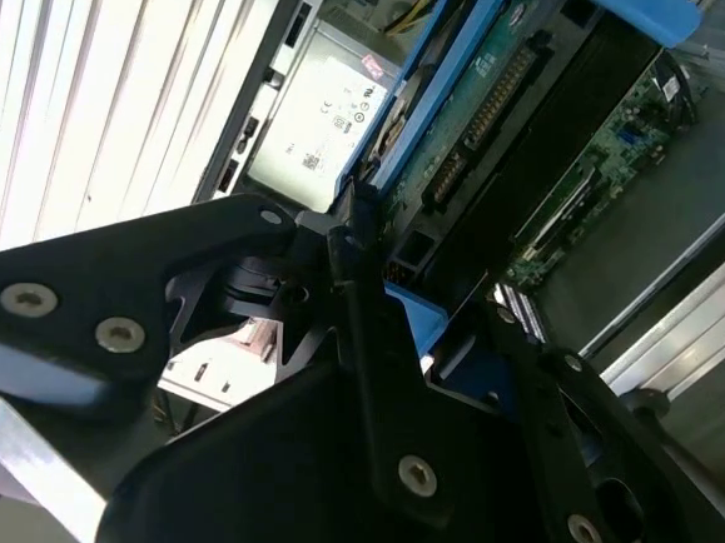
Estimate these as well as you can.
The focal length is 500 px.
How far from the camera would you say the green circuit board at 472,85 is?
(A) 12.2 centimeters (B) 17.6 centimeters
(A)
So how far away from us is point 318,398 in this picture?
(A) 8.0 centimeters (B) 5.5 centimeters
(A)
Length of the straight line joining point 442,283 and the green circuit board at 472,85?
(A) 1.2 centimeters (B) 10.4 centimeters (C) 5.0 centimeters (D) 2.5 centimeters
(C)
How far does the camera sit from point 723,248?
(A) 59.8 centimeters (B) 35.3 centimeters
(B)
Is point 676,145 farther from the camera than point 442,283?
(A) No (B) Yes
(B)
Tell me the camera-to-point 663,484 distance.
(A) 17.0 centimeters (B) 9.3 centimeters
(B)
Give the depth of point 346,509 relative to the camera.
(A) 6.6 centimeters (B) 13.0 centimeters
(A)
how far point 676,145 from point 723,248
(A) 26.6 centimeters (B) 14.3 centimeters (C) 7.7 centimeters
(B)
